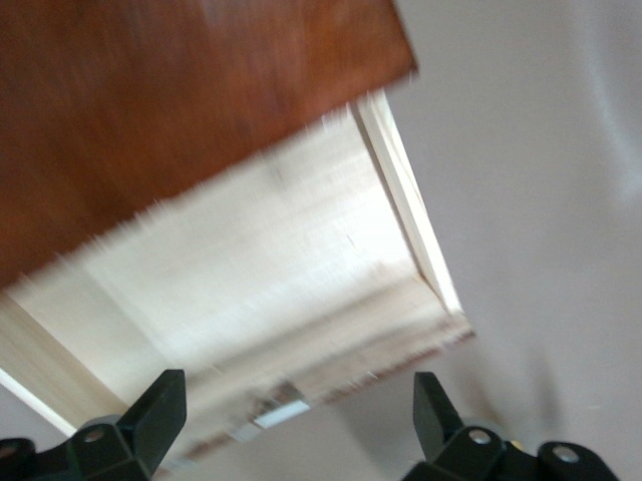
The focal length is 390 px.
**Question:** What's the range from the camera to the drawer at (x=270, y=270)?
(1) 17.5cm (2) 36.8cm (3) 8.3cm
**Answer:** 2

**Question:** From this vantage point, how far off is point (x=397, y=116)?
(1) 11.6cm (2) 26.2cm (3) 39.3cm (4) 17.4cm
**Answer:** 3

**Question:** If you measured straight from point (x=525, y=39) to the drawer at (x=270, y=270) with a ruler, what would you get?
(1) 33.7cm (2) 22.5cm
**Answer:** 1

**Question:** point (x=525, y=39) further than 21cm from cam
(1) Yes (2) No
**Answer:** 1

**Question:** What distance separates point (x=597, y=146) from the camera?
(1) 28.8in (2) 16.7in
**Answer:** 2

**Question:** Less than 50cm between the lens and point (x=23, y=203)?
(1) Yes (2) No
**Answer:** 1

